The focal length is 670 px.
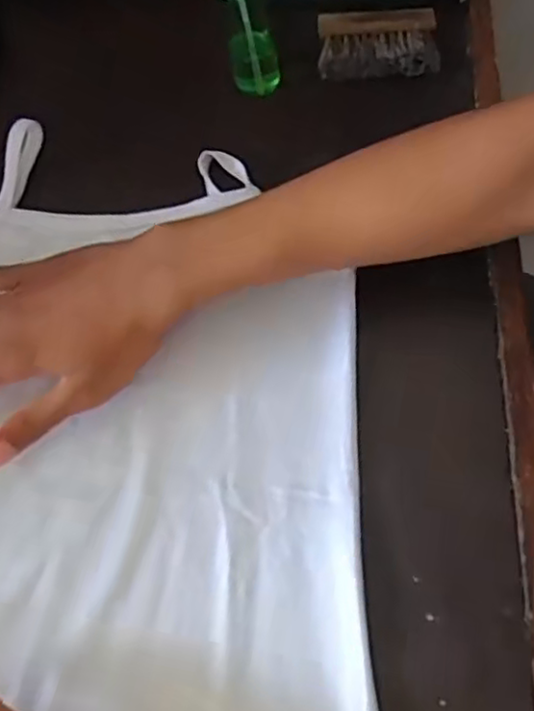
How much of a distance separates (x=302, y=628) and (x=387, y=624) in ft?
0.152

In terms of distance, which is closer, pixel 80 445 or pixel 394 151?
pixel 394 151

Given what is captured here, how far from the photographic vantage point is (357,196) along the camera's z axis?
382 millimetres

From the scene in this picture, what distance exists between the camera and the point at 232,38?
486 mm

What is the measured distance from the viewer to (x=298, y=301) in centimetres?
43.7

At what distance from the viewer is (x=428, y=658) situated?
0.378 meters

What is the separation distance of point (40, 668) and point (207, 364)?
0.184 m

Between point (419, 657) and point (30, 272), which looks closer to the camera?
point (419, 657)

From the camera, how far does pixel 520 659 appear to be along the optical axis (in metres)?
0.372

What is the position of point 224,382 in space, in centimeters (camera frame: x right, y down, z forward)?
(-2.5, 1.4, 44.2)

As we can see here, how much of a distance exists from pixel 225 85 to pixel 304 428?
0.283 meters

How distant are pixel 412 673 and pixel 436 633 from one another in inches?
0.93

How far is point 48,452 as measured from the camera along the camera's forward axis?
440mm

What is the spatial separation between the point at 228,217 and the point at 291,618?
0.229 metres

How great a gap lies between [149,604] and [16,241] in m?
0.260

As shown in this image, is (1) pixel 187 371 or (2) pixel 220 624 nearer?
(2) pixel 220 624

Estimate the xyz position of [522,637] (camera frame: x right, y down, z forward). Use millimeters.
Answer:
(142, 153, 377)

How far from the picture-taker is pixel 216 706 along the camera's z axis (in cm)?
38.0

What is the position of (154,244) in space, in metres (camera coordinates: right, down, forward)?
(-0.065, -0.068, 0.402)

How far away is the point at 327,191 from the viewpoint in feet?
1.262

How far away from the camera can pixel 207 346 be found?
1.465ft
